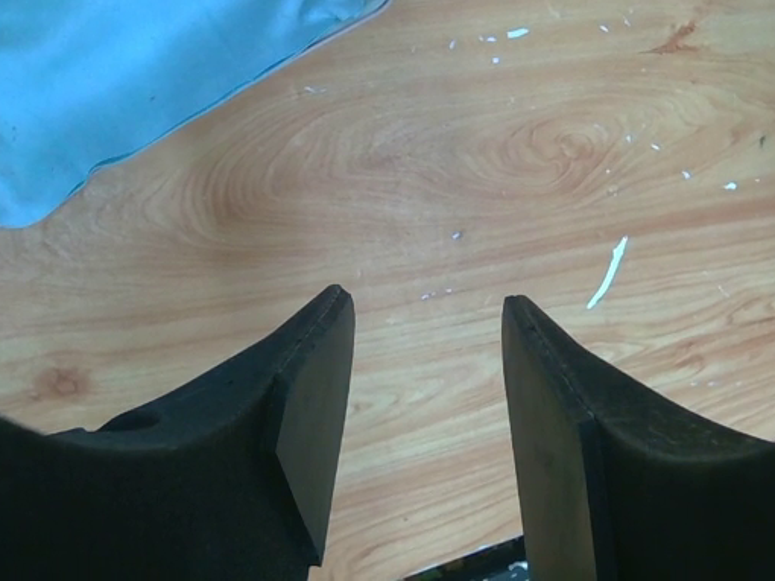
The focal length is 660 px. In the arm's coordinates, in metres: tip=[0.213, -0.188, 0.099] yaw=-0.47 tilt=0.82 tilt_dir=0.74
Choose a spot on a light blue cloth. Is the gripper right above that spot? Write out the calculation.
Light blue cloth: at (108, 44)
Spot straight below the gripper: (336, 244)
Gap right in the picture ≈ -0.070 m
Gap up in the picture ≈ 0.063 m
Picture right, in the arm's axes = (cos(yaw), sin(yaw)) = (cos(-0.47), sin(-0.47)) = (0.892, -0.453)
Picture up, in the arm's axes = (-sin(yaw), cos(yaw)) = (0.453, 0.892)
Move = gap right × picture right + gap up × picture up = -0.070 × (0.892, -0.453) + 0.063 × (0.453, 0.892) = (-0.034, 0.088) m
New position = tip + move = (0.213, -0.188) + (-0.034, 0.088) = (0.179, -0.100) m
Length of the move = √((-0.034)² + 0.088²) = 0.094 m
Lined up (within 0.02 m)? 0.094 ≥ 0.02, so no
